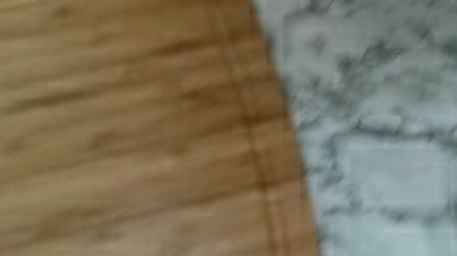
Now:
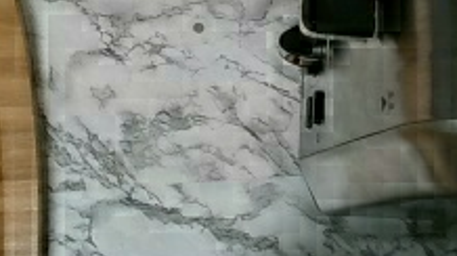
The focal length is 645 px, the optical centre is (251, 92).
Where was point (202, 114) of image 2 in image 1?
[401, 46]
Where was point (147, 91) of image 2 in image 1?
[352, 35]
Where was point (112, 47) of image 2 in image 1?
[313, 5]
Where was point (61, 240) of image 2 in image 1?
[311, 172]
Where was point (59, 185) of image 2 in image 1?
[299, 126]
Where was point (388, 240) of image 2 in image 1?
out of view
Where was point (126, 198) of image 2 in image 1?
[356, 127]
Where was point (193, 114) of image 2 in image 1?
[394, 47]
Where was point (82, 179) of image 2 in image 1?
[316, 118]
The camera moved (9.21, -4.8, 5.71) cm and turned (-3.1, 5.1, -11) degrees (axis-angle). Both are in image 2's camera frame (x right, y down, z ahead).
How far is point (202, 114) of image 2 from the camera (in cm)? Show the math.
Same point in image 1: (401, 46)
Lens distortion: small
Without the rotation = (401, 46) rotated by (3.1, -5.1, 11) degrees = (352, 36)
Parallax in x = 352 − 202 = 150 px
Pixels from centre = 352 − 251 = 101 px
Depth = (focal length × move right − pixels from centre × move ahead) ÷ parallax = (645 × 9.21 − 101 × 5.71) ÷ 150 = (5940.45 − 576.71) ÷ 150 = 5363.74 ÷ 150 = 35.8 cm
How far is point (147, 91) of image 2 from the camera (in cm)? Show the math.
Same point in image 1: (352, 35)
Lens distortion: small
Without the rotation = (352, 35) rotated by (3.1, -5.1, 11) degrees = (307, 15)
Parallax in x = 307 − 147 = 160 px
Pixels from centre = 307 − 251 = 56 px
Depth = (focal length × move right − pixels from centre × move ahead) ÷ parallax = (645 × 9.21 − 56 × 5.71) ÷ 160 = (5940.45 − 319.76) ÷ 160 = 5620.69 ÷ 160 = 35.1 cm
